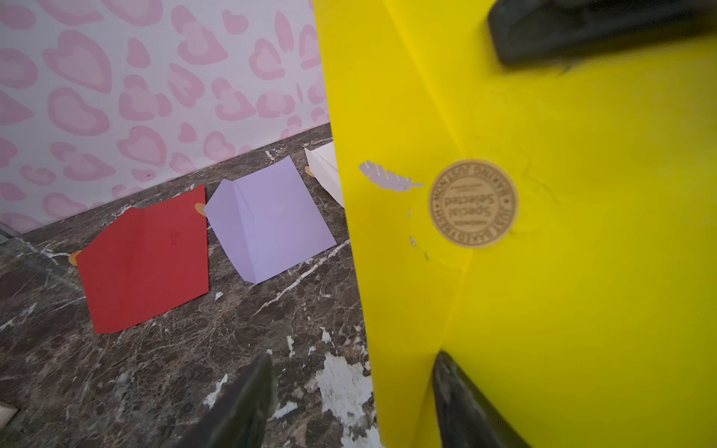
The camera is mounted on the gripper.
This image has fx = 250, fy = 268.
to line up with the gripper, the round tan seal should go in the frame to the left.
Best lateral move for the gripper to clear the yellow envelope: left.
In image terms, the vertical direction the yellow envelope must move to reach the round tan seal is up.
